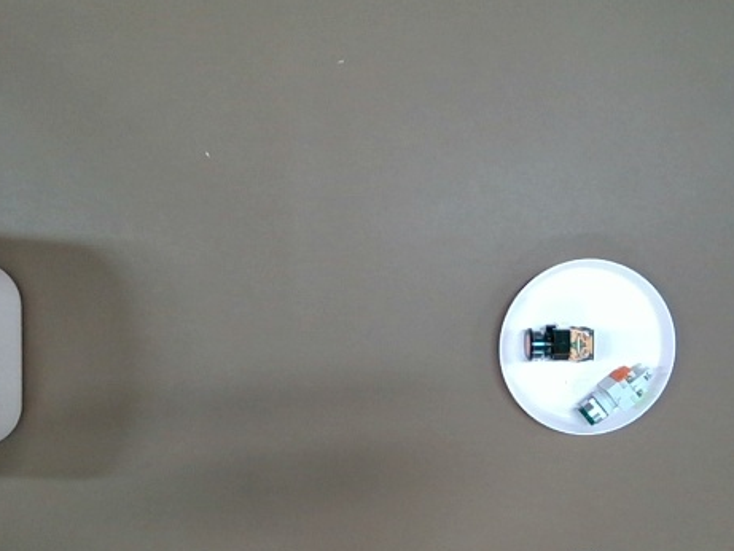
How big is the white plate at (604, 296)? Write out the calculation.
Real size ~ 18.3 cm
Edge pixels: (500, 347), (674, 347)
Apparent size = 674 - 500 = 174 px
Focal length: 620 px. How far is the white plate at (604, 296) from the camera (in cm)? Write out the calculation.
Distance = focal length * real size / apparent size = 620 * 18.3 / 174 = 65.2 cm
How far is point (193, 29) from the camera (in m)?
0.622
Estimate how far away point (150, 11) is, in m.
0.620
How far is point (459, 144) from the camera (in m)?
0.636
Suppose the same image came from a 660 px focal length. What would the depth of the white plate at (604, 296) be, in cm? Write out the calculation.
Distance = focal length * real size / apparent size = 660 * 18.3 / 174 = 69.4 cm
